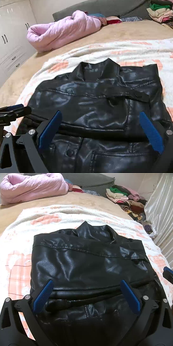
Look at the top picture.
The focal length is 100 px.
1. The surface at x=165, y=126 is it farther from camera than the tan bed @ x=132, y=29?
no
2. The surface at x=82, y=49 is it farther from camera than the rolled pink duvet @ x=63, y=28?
no
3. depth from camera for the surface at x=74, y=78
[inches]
13.3in
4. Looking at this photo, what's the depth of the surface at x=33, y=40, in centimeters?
83.5cm
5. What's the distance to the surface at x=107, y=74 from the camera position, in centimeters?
29.4cm
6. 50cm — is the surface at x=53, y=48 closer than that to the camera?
no
